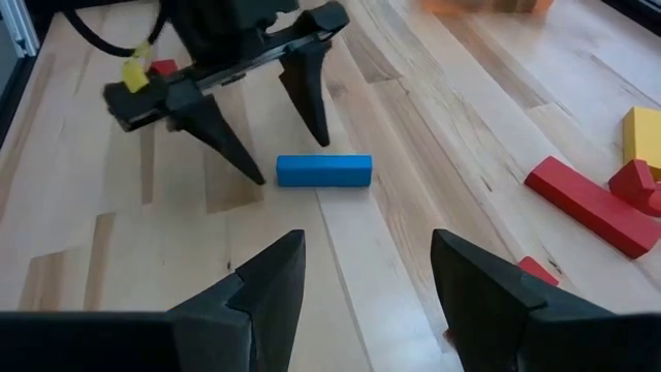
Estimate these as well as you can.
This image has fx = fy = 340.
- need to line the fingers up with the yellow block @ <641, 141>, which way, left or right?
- Right.
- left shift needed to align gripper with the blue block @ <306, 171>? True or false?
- True.
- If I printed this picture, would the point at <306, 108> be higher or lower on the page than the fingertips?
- Higher.
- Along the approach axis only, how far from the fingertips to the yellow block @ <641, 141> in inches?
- 7.2in.
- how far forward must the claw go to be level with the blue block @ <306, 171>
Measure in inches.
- 6.3in.
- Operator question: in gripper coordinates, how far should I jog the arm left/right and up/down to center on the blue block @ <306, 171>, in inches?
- 1.4in to the left, then 1.0in down.
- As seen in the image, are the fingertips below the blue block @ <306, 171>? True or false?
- True.
